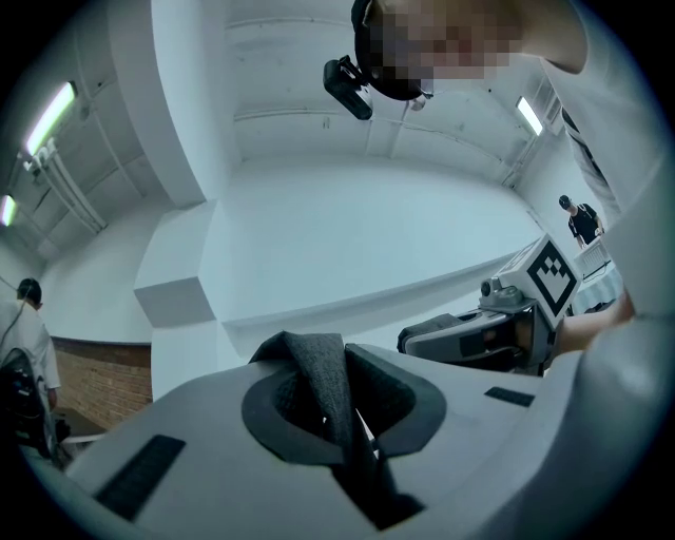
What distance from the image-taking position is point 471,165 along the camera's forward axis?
2017 mm

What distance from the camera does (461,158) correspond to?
6.240 feet

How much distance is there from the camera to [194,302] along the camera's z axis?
55.1 cm

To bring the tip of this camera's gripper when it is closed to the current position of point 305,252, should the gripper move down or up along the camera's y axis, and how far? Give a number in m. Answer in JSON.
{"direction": "up", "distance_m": 0.142}

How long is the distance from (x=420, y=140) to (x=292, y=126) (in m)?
1.60

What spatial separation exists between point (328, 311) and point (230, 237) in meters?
0.76

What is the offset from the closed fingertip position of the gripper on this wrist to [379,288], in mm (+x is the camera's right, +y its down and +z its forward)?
(203, 50, 699)

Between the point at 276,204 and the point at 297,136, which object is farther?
the point at 297,136

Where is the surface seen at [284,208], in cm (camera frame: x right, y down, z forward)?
(-38.0, -42.4, 105.2)

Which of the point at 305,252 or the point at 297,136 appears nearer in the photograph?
the point at 305,252

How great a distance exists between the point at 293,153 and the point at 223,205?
1.07 meters

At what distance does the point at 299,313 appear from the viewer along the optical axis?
78.2 cm

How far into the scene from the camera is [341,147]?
63.72 inches

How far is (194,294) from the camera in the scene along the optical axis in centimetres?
54.1

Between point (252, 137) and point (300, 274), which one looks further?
point (252, 137)

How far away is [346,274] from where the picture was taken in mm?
830

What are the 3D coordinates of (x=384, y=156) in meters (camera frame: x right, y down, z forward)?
(0.598, -1.459, 1.791)

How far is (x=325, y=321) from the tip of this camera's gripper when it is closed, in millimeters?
780

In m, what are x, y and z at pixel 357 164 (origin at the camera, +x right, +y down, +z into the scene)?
(0.202, -1.139, 1.552)

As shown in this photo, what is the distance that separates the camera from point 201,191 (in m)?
0.72

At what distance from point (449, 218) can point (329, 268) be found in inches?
48.06

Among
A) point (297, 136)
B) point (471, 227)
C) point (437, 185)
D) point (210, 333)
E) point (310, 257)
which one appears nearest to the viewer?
point (210, 333)

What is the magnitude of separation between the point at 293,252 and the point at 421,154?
7.451ft

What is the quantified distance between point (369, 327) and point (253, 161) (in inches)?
75.53

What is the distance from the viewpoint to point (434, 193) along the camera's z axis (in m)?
1.45

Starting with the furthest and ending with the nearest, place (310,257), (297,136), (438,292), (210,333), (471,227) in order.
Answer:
(297,136), (471,227), (438,292), (310,257), (210,333)

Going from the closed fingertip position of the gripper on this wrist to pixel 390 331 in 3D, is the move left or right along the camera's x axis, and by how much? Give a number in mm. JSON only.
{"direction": "right", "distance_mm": 290}
